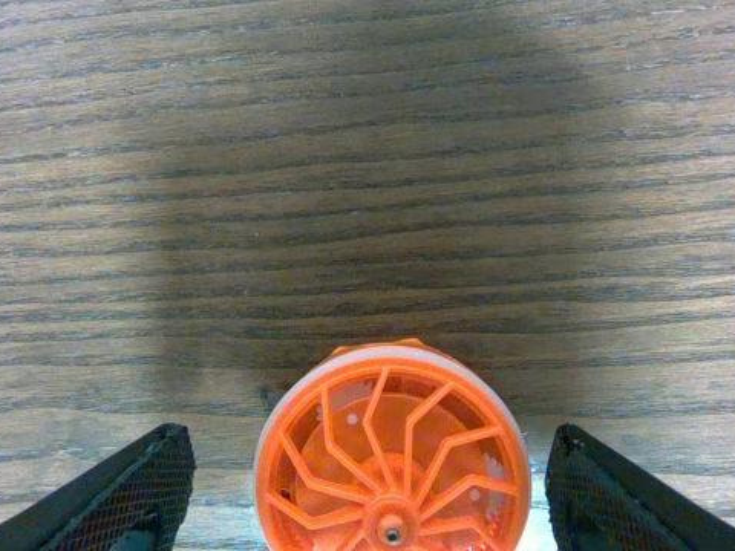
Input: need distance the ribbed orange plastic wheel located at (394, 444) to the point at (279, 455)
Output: 2.1 centimetres
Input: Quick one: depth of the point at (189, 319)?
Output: 11.6 centimetres
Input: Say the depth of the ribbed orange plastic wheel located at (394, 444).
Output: 9.0 centimetres
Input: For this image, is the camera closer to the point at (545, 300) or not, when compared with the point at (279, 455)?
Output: Nope
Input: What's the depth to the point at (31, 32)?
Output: 11.5 centimetres
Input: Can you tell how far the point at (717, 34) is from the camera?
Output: 11.0 centimetres
